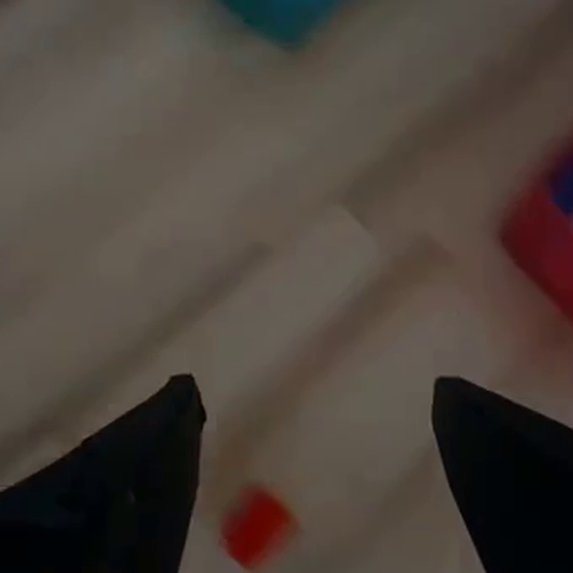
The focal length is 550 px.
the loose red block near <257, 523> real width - 4 centimetres
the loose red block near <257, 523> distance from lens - 27 centimetres
